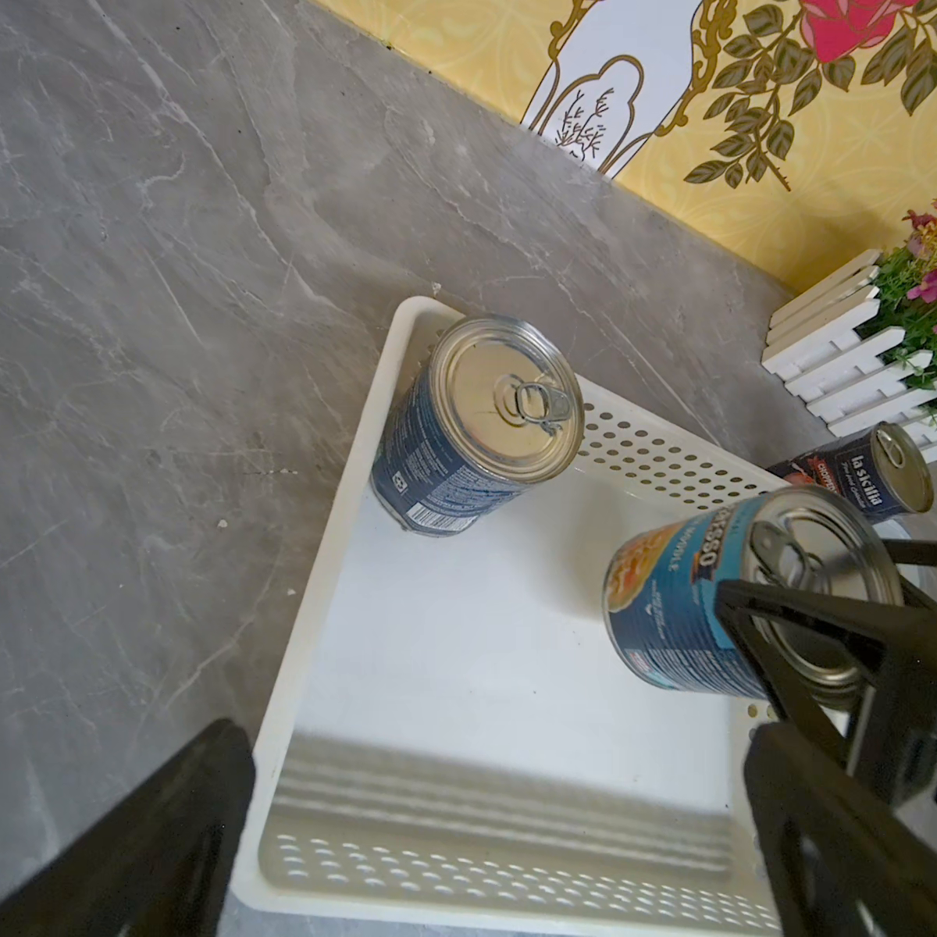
(1) Could you tell me the side and height adjustment to line the gripper up with the white basket at column 489, row 782?
A: left by 0.0 cm, then up by 20.5 cm
B: left by 0.0 cm, then down by 20.5 cm
Solution: B
(2) Still short of the white basket at column 489, row 782 after the jaws advance 8.5 cm straight ahead?
A: No
B: Yes
Solution: B
(3) Quick check: fingertips to the blue can at column 796, row 538, along the approach axis, how far?
A: 11.7 cm
B: 21.2 cm
Solution: A
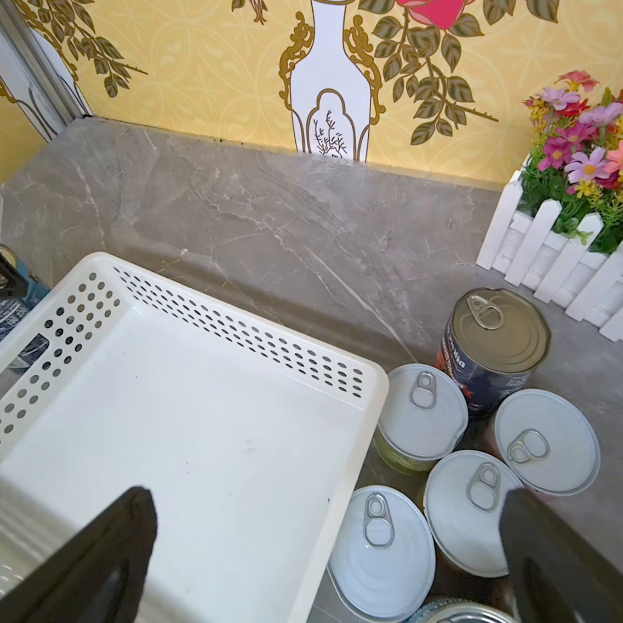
(4) Still short of the dark can at column 497, row 331 after the jaws advance 7.7 cm straight ahead?
A: Yes
B: No
Solution: A
(5) Quick check: fingertips to the white perforated basket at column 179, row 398, along the approach axis, how far?
A: 16.9 cm
B: 23.7 cm
C: 12.0 cm
Solution: B
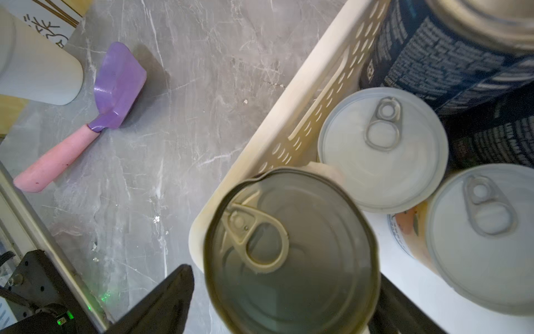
(6) Still short of the basket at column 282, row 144 after the jaws advance 9 cm straight ahead?
A: Yes
B: No
Solution: B
